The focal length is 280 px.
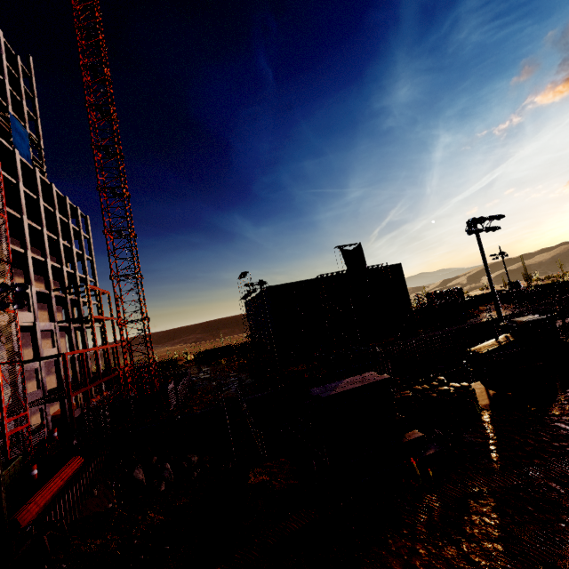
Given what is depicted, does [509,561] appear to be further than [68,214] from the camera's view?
No

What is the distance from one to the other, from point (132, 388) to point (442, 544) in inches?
1199

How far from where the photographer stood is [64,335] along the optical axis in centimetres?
4434

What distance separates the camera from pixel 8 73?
43469 mm

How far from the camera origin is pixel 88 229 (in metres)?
51.1

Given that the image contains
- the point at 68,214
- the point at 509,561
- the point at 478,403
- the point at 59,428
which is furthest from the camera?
the point at 68,214

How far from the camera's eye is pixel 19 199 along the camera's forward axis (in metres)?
31.7

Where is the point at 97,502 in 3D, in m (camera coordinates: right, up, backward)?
(-12.51, -14.59, -19.02)

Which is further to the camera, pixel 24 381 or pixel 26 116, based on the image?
pixel 26 116

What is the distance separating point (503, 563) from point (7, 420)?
28275 mm

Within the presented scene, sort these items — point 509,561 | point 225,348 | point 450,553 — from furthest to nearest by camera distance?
1. point 225,348
2. point 450,553
3. point 509,561

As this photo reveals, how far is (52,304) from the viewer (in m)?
34.4

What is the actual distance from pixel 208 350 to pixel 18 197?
43.9 m

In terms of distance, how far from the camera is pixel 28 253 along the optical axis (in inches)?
1233

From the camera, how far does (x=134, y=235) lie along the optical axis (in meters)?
33.6

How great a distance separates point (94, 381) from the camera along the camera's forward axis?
34562 millimetres

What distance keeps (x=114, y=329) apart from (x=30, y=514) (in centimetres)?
3249

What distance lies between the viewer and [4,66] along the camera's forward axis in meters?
40.6

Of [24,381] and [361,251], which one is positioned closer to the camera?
[24,381]

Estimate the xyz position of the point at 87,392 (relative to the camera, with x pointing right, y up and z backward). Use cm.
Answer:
(-2136, -1172, -3086)

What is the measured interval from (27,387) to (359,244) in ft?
157

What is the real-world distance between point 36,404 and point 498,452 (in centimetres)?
3523

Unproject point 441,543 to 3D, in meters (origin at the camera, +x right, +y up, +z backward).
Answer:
(4.54, -7.49, -8.23)
